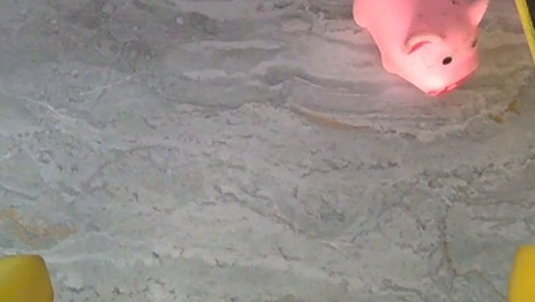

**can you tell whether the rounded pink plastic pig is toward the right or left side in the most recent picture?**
right

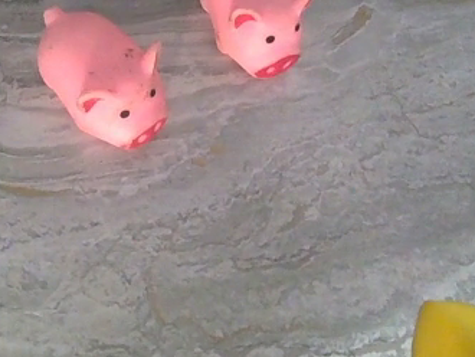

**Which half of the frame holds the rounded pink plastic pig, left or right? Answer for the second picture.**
left

